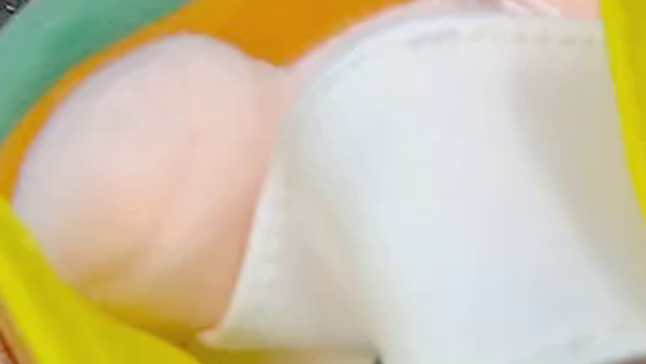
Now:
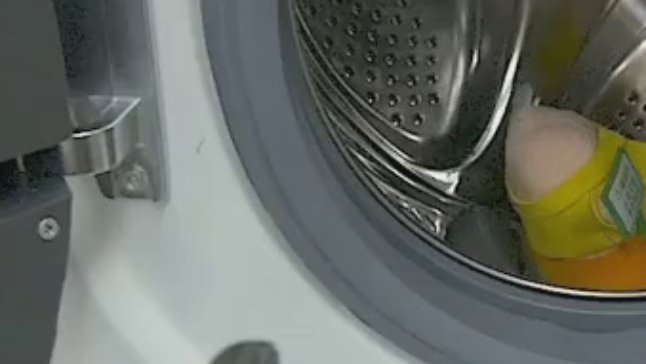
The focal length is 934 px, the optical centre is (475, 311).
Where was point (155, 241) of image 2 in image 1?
out of view
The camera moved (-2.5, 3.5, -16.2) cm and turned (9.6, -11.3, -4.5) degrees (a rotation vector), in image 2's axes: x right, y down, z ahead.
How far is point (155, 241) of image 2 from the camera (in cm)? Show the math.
Same point in image 1: out of view, so can't triangulate
Estimated depth ≈ 39.4 cm
